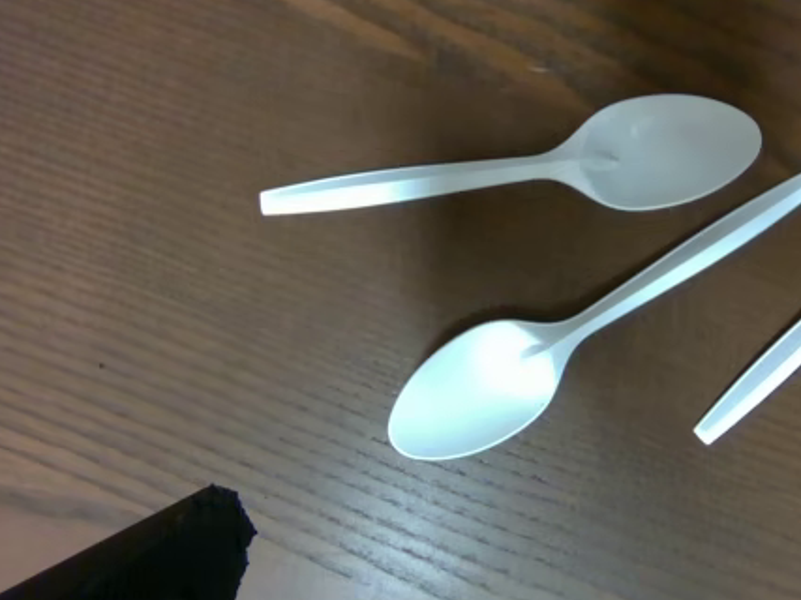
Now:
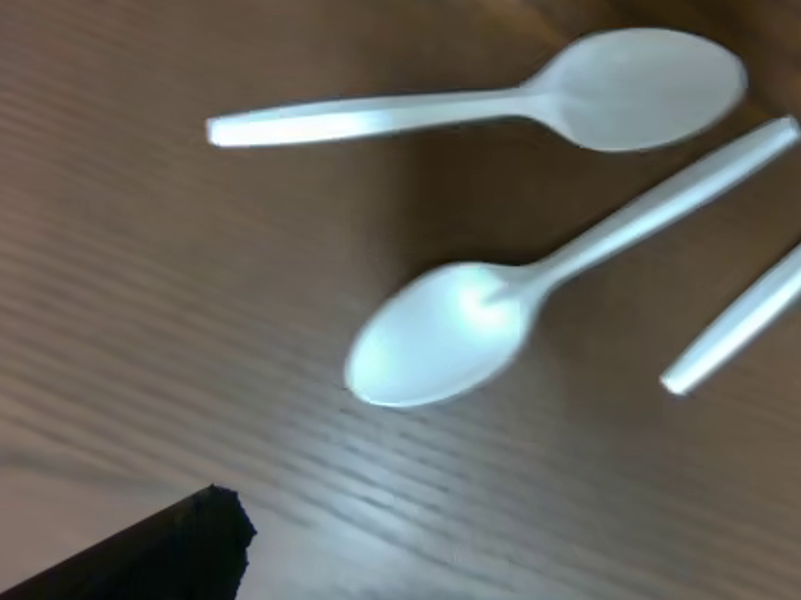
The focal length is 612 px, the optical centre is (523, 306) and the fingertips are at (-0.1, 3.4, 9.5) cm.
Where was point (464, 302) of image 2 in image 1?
[499, 358]
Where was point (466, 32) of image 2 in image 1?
[495, 103]
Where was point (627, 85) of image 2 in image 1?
[651, 147]
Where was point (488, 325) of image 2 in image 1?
[522, 380]
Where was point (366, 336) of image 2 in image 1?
[407, 392]
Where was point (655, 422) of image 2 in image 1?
[687, 472]
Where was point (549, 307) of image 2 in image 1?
[580, 360]
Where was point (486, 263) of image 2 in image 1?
[520, 320]
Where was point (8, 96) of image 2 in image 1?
[76, 175]
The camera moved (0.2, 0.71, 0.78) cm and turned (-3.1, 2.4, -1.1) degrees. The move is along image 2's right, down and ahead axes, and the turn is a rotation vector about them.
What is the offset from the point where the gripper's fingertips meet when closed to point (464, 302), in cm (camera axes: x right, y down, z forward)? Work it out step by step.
Same point in image 1: (499, 358)
Lens distortion: small
Corrected for the turn = (499, 358) rotated by (3.1, -2.4, 1.1) degrees = (473, 324)
Shift in y = 324 - 302 = 22 px
Pixels from centre = 324 - 306 = 18 px
Depth = (focal length × move down - pixels from centre × move ahead) / shift = (612 × 0.71 - 18 × 0.78) / 22 = (434.52 - 14.04) / 22 = 420.48 / 22 = 19.1 cm
Right of the camera = (x - centre x) × depth / focal length = (464 - 523) × 19.1 / 612 = -1.8 cm
Down from the camera = (y - centre y) × depth / focal length = (302 - 306) × 19.1 / 612 = -0.1 cm
Offset = (right, down, depth) - fingertips = (-1.8, -0.1, 19.1) - (-0.1, 3.4, 9.5) = (-1.7, -3.5, 9.6) cm
Would the fingertips close on that exact spot? no
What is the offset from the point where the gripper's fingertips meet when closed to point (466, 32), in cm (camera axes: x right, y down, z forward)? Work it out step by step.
Same point in image 1: (495, 103)
Lens distortion: small
Corrected for the turn = (495, 103) rotated by (3.1, -2.4, 1.1) degrees = (473, 64)
Shift in y = 64 - 32 = 32 px
Pixels from centre = 64 - 306 = -242 px
Depth = (focal length × move down - pixels from centre × move ahead) / shift = (612 × 0.71 - (-242) × 0.78) / 32 = (434.52 - (-188.76)) / 32 = 623.28 / 32 = 19.5 cm
Right of the camera = (x - centre x) × depth / focal length = (466 - 523) × 19.5 / 612 = -1.8 cm
Down from the camera = (y - centre y) × depth / focal length = (32 - 306) × 19.5 / 612 = -8.7 cm
Offset = (right, down, depth) - fingertips = (-1.8, -8.7, 19.5) - (-0.1, 3.4, 9.5) = (-1.7, -12.1, 10.0) cm
Would the fingertips close on that exact spot? no
